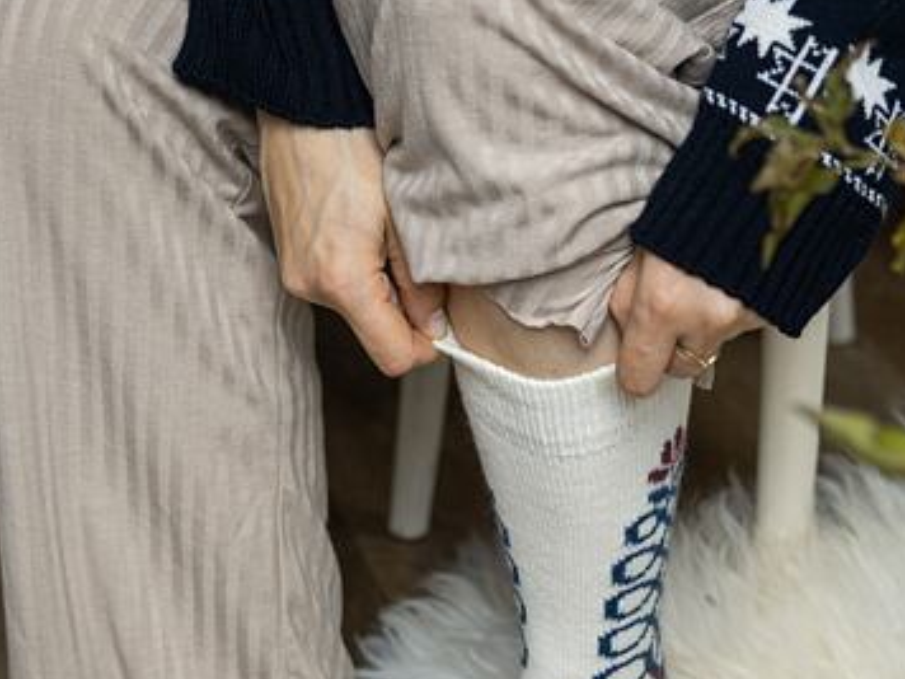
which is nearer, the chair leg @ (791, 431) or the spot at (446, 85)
Closer: the spot at (446, 85)

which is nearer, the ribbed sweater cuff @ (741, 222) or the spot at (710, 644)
Closer: the ribbed sweater cuff @ (741, 222)

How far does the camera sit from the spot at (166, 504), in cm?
The spot at (166, 504) sits about 171cm away.

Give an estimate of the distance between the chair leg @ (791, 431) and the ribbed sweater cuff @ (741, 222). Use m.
0.39m or so.

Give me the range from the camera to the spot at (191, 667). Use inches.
Roughly 69in from the viewpoint.

